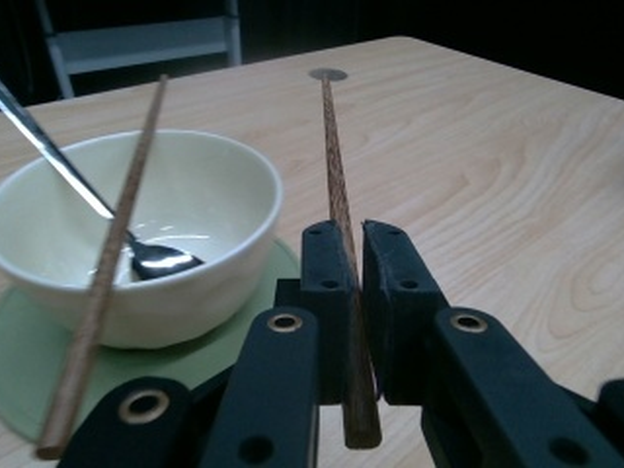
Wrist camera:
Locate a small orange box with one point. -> I can't tell, because I don't see any small orange box.
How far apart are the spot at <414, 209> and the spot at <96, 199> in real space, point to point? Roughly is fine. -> Roughly 21 cm.
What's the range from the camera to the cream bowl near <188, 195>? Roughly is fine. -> I'd say 24 cm.
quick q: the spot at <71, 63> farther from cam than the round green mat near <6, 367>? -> Yes.
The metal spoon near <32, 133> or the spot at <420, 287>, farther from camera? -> It would be the metal spoon near <32, 133>.
